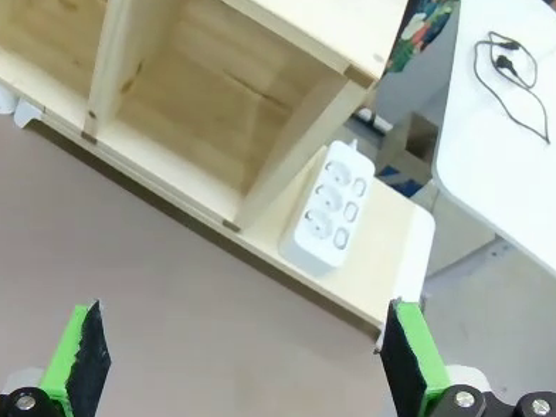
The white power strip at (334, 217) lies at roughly 24 inches from the camera.
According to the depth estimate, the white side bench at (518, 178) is 40 inches from the camera.
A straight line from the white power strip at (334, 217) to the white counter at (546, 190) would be 27 inches long.
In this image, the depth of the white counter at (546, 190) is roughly 41 inches.
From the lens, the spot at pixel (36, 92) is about 21 inches away.
